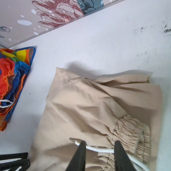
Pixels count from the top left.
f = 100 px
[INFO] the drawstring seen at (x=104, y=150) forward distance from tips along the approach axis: 2in
